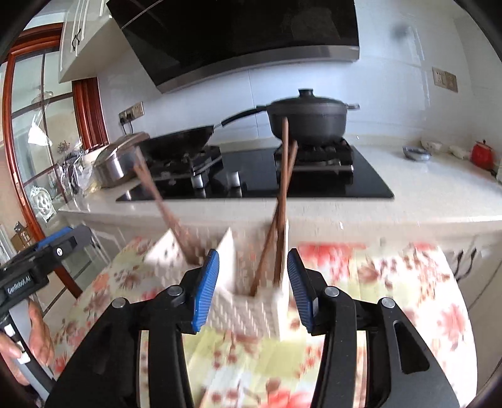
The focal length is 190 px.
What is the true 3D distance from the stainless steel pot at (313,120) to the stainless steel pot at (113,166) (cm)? 85.2 centimetres
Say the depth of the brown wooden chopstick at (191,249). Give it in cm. 25.8 centimetres
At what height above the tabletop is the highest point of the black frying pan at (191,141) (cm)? 24.0 centimetres
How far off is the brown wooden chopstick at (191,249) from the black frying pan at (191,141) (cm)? 42.4 centimetres
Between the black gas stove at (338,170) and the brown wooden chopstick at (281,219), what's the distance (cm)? 32.9 centimetres
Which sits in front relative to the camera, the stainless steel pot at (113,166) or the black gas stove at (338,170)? The black gas stove
